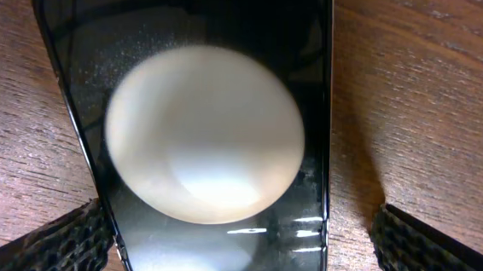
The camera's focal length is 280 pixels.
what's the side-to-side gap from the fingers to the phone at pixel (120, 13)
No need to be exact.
Left by 0.03 meters.
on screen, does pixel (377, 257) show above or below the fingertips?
Below.
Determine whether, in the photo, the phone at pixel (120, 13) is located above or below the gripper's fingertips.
Above.
